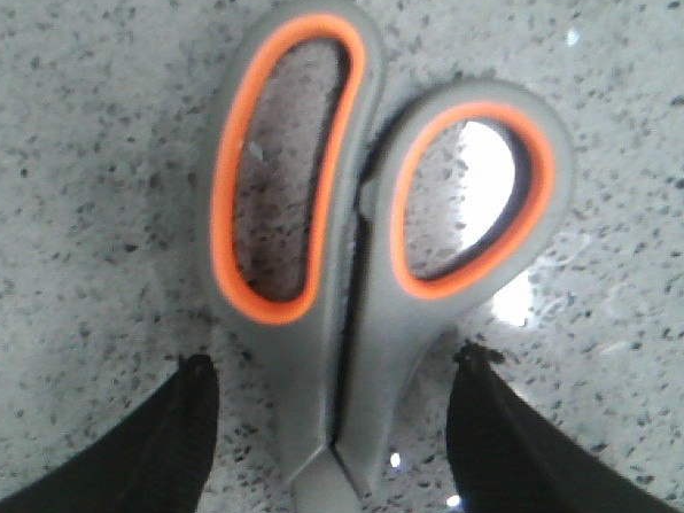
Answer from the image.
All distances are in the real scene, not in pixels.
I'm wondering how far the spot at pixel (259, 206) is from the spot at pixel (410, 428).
6 cm
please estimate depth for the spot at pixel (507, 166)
13 cm
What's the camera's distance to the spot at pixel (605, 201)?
13 cm
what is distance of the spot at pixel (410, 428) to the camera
14 cm
